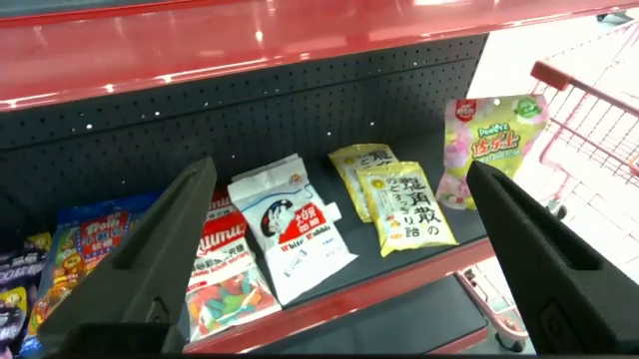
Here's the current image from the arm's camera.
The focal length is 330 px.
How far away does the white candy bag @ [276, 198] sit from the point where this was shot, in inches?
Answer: Roughly 21.7 in.
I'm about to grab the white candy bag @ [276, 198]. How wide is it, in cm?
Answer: Approximately 12.3 cm.
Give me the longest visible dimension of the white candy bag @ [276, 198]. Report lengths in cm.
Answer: It's about 21.3 cm long.
